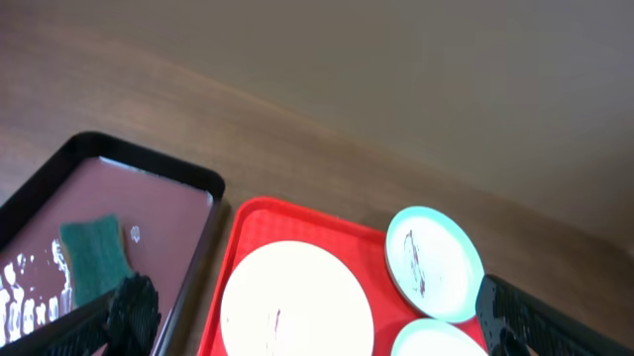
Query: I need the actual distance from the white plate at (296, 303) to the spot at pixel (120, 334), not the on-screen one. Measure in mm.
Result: 335mm
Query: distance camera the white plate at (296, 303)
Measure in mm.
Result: 392mm
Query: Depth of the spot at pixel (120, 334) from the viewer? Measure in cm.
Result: 7.8cm
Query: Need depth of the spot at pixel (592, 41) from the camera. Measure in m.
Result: 0.506m
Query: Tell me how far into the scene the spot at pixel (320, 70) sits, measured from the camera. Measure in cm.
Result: 57.8cm
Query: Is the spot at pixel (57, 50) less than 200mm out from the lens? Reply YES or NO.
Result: NO
